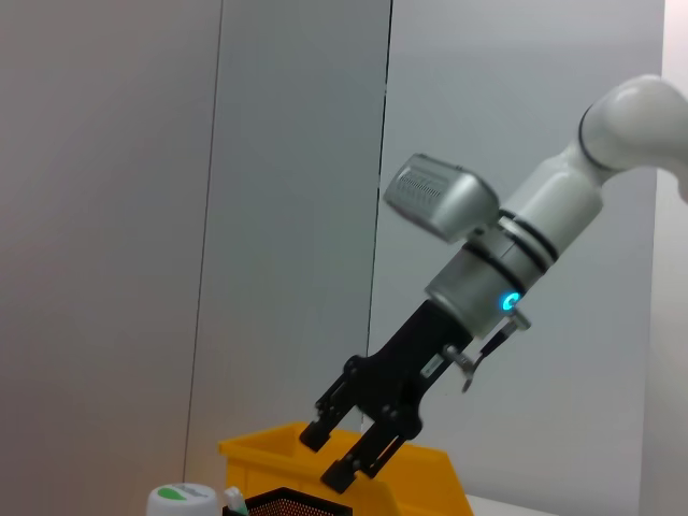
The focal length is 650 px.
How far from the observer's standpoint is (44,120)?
20.44 inches

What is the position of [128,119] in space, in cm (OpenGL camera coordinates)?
(-18.7, 12.7, -59.3)

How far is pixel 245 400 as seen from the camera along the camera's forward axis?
0.766 metres

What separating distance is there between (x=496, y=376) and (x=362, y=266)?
256mm

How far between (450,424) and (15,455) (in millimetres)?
628

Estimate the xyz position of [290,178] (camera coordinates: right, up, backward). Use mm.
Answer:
(-58, 103, -825)

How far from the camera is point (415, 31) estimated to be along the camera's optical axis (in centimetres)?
104.0

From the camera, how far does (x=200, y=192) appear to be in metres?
0.682

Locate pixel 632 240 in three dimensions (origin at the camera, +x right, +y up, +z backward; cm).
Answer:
(40.0, 2.8, -89.4)

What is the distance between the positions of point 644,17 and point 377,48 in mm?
376

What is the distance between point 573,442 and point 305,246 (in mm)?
454

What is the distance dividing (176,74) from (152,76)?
33 mm

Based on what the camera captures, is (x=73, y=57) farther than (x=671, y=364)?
No

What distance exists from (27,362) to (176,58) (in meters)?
0.315

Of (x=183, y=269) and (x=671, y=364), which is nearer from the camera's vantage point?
(x=183, y=269)

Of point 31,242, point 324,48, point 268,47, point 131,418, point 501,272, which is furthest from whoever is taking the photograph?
point 324,48

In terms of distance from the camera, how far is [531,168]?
952 millimetres

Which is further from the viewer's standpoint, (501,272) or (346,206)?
(346,206)

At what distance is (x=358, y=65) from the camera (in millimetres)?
969

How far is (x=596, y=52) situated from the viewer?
3.037ft

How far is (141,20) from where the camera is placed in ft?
1.964

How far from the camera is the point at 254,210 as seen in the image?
76.3 cm

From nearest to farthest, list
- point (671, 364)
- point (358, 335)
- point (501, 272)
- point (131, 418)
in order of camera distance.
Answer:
point (501, 272) → point (131, 418) → point (358, 335) → point (671, 364)
